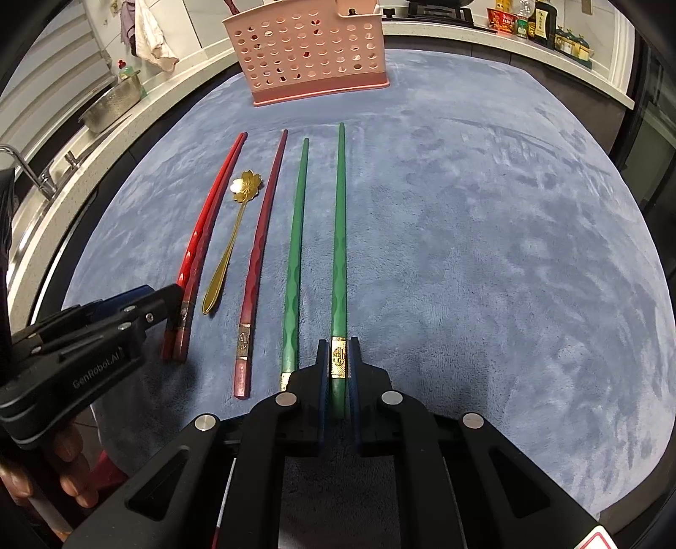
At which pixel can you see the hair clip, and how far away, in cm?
No hair clip in view
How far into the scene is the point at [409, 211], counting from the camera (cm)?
About 15.7 cm
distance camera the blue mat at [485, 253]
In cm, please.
About 13.4 cm
